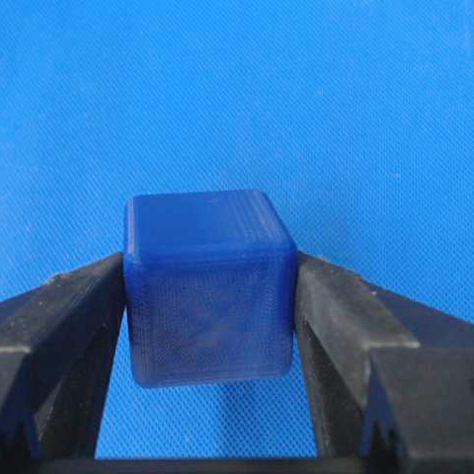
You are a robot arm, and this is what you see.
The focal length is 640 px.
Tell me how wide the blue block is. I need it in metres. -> 0.036 meters.
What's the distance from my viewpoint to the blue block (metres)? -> 0.133 meters.
